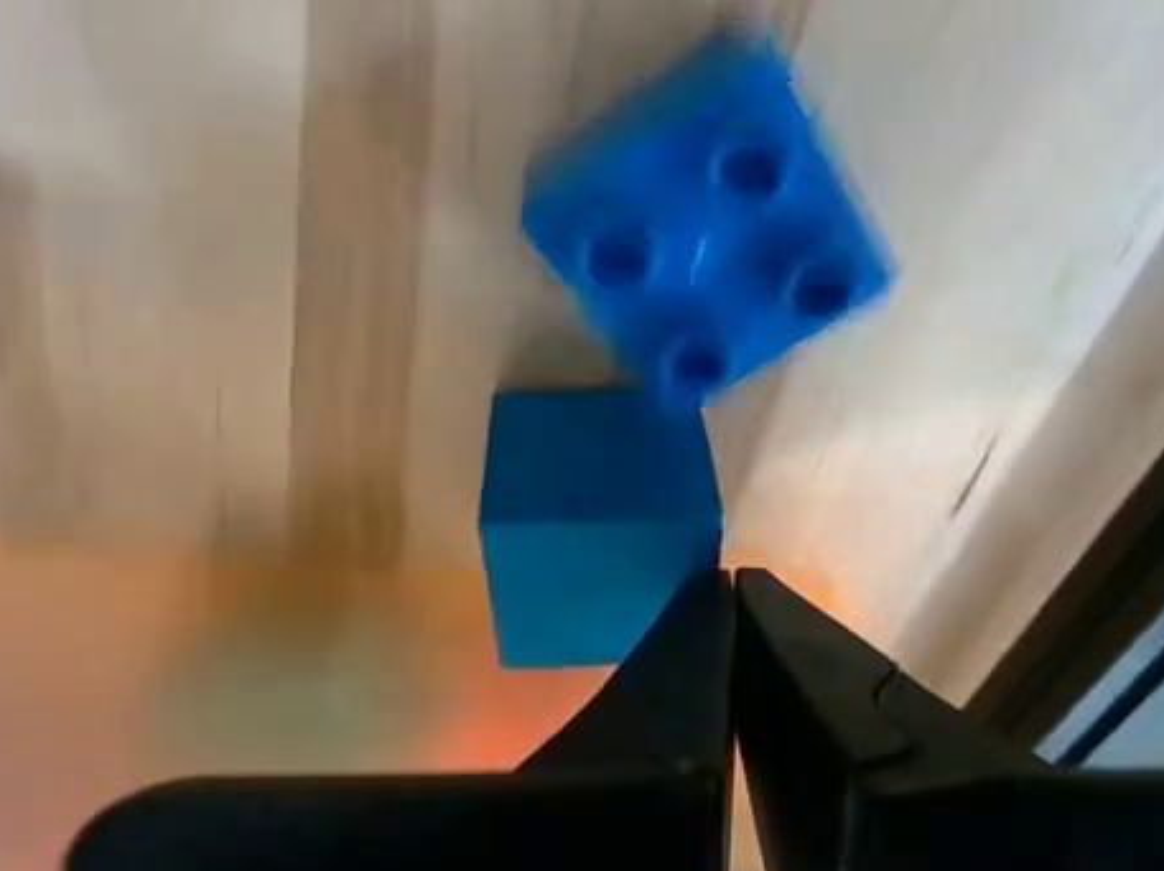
how wide would u say the smooth-faced blue block at (602,513) is
In millimetres, please. Number only.
29

